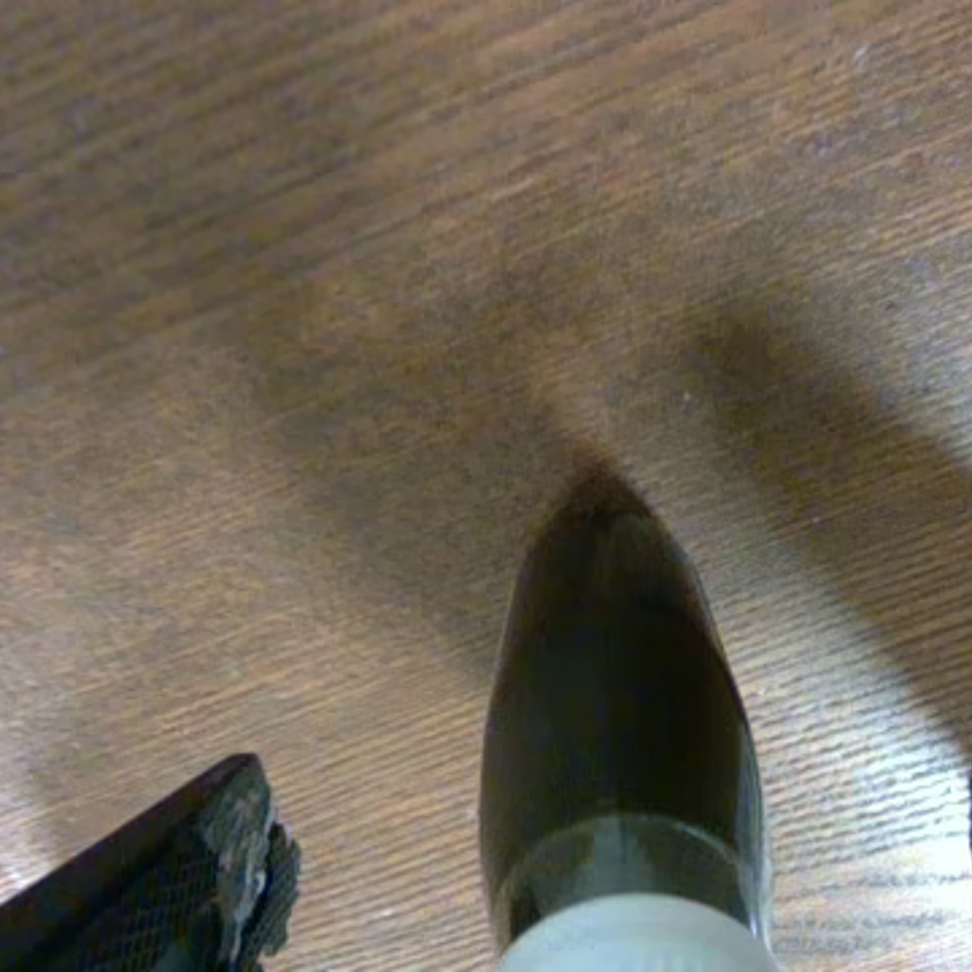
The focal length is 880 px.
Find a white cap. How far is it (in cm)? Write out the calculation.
Position in the image: (627, 932)
Opposite edges: (527, 932), (749, 932)
Apparent size = 749 - 527 = 222 px
True size: about 1.9 cm
Distance from the camera = focal length * true size / apparent size = 880 * 1.9 / 222 = 7.5 cm
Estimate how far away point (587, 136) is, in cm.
14.6
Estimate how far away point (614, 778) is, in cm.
8.8
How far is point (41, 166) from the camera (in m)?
0.147
